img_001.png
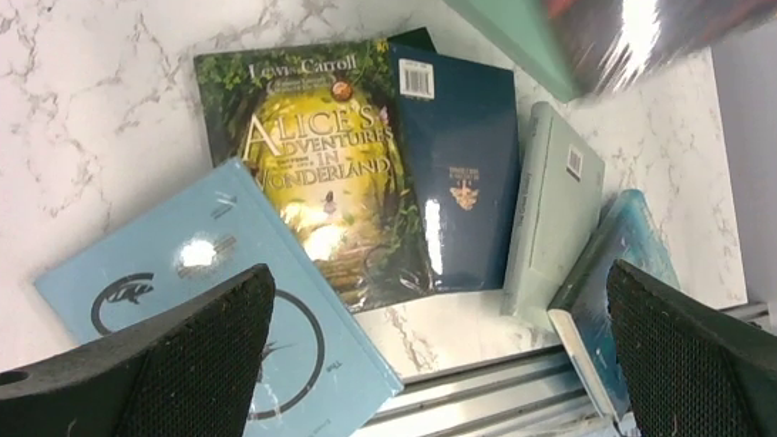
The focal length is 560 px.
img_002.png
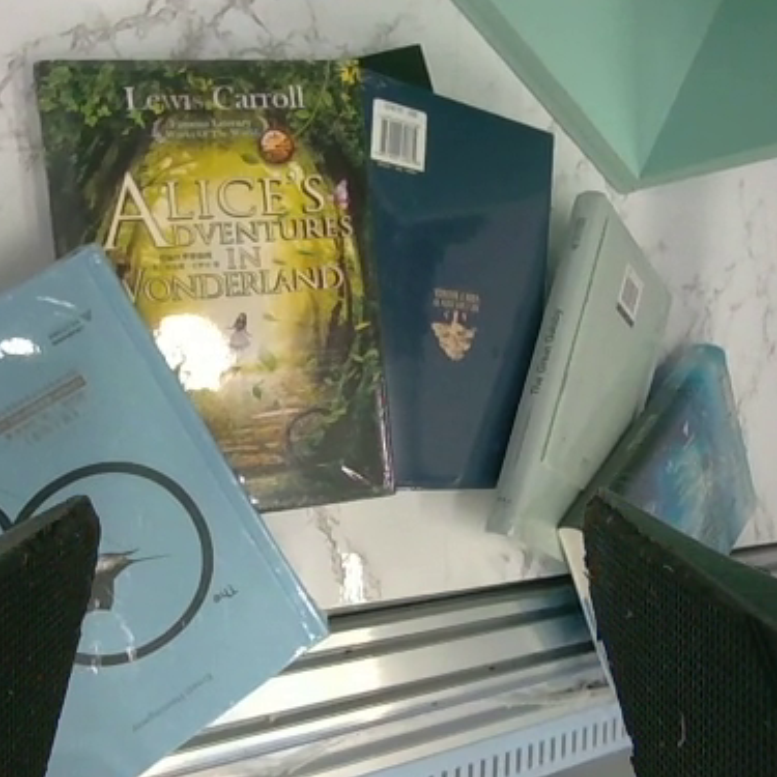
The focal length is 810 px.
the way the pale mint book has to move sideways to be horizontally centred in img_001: left.
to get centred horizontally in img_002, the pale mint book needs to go right.
